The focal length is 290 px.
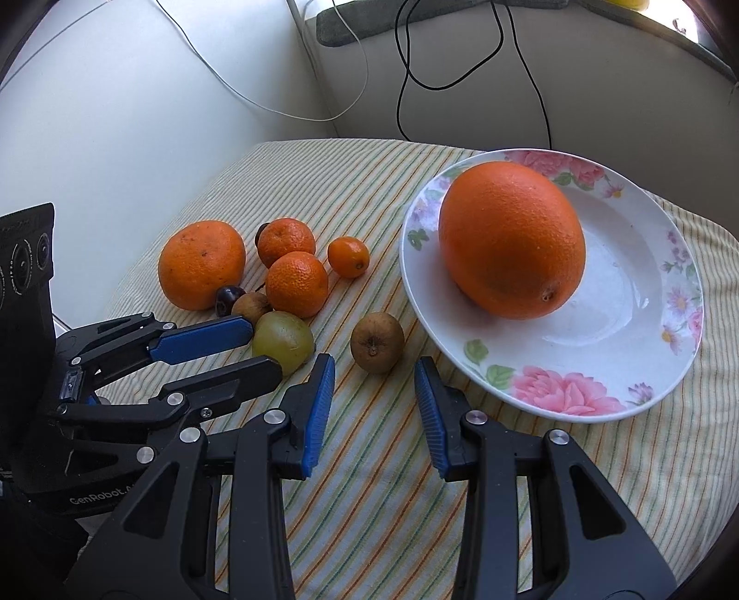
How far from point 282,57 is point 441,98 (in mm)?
298

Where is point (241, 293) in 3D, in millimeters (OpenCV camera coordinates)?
(-87, 1, 177)

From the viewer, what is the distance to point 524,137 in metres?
0.35

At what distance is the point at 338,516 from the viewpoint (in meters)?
0.09

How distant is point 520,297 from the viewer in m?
0.09

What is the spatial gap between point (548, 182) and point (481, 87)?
357 mm

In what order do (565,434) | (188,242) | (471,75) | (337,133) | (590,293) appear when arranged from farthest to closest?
(337,133) > (471,75) > (188,242) > (590,293) > (565,434)

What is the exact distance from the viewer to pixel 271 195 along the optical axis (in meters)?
0.27

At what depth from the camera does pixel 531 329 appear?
0.12 metres

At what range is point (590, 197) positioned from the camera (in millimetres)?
141

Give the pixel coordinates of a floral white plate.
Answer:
(647, 258)

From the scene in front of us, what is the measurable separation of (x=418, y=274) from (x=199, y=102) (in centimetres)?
42.6

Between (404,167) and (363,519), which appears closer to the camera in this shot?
(363,519)

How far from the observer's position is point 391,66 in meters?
0.36

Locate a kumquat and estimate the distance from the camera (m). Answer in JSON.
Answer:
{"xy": [349, 256], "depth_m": 0.164}

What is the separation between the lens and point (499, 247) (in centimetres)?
9.1

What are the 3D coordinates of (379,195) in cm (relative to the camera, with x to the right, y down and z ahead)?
(0.7, -7.7, 22.0)

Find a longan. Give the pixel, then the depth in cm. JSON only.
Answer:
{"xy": [377, 341], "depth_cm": 12.3}

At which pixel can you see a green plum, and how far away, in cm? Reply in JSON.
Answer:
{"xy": [283, 340], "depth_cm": 13.2}

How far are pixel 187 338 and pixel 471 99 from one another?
462mm

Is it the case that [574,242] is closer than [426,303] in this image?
Yes
